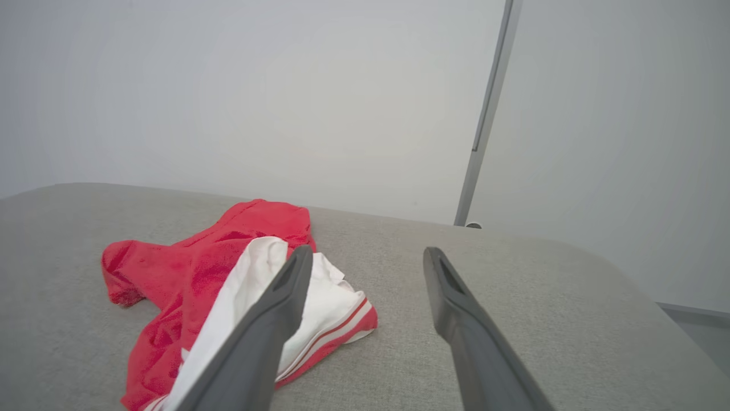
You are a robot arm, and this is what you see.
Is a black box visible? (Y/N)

N

